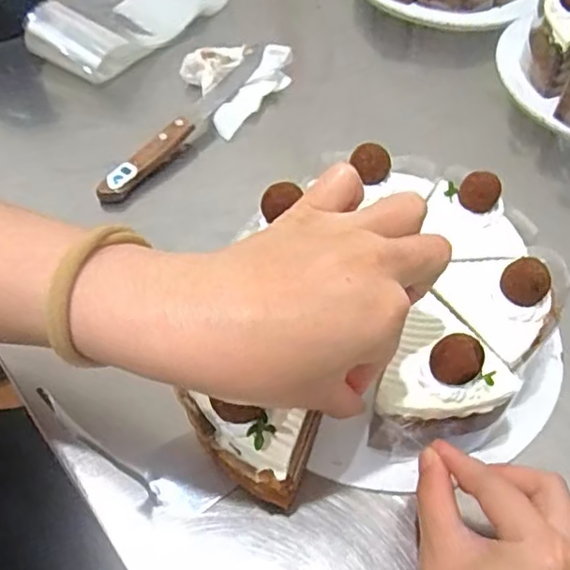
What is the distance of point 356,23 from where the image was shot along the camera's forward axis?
64.6cm

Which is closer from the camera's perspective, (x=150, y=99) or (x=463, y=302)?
(x=463, y=302)

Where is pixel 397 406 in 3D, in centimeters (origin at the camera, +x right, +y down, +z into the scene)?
(5.6, 6.2, 29.3)

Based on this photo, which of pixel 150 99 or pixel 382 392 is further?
pixel 150 99

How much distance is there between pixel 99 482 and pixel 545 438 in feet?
0.833

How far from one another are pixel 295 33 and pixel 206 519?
454 mm

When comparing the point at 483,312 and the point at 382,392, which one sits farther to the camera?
the point at 483,312

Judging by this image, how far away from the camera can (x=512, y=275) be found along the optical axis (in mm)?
320

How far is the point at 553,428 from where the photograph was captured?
1.112 ft

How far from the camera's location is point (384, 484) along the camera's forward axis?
0.318m

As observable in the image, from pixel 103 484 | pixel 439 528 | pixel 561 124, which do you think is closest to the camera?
pixel 439 528

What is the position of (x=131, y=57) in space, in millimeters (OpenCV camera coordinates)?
(-123, -180, 550)

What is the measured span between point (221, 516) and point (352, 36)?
1.606ft

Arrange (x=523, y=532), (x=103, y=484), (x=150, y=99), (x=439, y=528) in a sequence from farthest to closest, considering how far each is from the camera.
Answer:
(x=150, y=99) → (x=103, y=484) → (x=439, y=528) → (x=523, y=532)

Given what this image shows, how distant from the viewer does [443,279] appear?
0.340 metres

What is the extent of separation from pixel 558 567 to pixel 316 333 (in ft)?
0.433

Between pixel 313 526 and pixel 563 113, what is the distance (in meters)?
0.398

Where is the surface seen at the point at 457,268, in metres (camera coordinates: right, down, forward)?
(0.099, -0.008, 0.348)

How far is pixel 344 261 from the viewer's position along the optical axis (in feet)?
0.799

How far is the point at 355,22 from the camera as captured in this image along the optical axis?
648 millimetres

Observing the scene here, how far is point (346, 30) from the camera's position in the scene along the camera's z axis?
24.69 inches

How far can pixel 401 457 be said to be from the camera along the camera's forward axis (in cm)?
32.4

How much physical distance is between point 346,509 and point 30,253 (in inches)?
7.77
